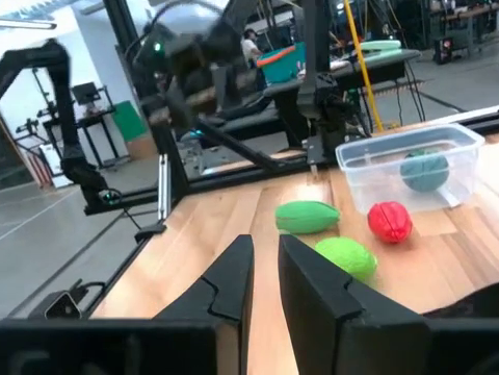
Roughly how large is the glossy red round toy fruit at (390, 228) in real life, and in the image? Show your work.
Actual span: about 5.0 cm
Opposite edges: (390, 202), (390, 243)
Span in the image = 243 - 202 = 41 px
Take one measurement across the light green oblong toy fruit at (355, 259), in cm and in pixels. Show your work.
Actual span: about 5.8 cm
Opposite edges: (325, 239), (374, 271)
Span in the image = sqrt((374 - 325)^2 + (271 - 239)^2) = 59 px
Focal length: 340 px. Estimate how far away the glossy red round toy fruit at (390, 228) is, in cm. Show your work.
Distance = focal length * actual span / span in the image = 340 * 5.0 / 41 = 41.5 cm
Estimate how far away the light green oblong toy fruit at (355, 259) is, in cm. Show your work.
Distance = focal length * actual span / span in the image = 340 * 5.8 / 59 = 33.4 cm
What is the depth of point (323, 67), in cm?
64.8
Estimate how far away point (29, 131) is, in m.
4.468
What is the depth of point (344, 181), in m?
0.609
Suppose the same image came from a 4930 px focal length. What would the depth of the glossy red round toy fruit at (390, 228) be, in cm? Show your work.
Distance = focal length * actual span / span in the image = 4930 * 5.0 / 41 = 601.2 cm
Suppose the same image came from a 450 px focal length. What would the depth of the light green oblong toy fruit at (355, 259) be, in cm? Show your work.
Distance = focal length * actual span / span in the image = 450 * 5.8 / 59 = 44.2 cm
